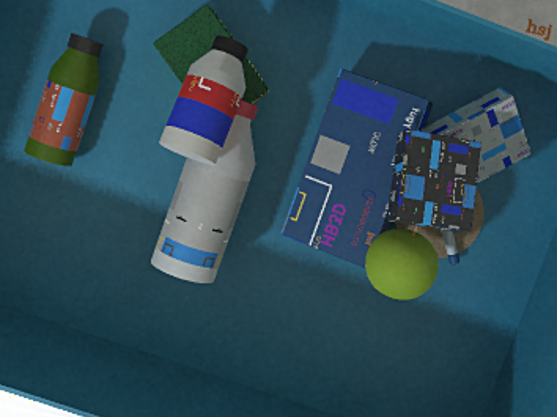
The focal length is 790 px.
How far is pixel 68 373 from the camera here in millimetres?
702

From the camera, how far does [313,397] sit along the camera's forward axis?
0.81m

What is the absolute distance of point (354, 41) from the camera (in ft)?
2.49

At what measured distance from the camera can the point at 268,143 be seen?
77.6 cm

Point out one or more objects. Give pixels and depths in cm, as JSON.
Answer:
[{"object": "box", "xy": [353, 167], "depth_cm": 72.8}, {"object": "bottle", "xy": [66, 103], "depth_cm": 73.6}]

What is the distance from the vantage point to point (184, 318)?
0.80 metres

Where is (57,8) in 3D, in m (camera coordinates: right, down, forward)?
(-0.208, -0.190, 0.768)

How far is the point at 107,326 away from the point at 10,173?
0.578 ft

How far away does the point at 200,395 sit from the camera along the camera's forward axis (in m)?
0.75

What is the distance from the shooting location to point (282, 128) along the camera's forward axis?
77.4 centimetres

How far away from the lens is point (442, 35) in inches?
28.45

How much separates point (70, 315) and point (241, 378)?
18.1 centimetres

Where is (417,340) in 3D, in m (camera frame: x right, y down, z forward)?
(0.142, 0.135, 0.796)
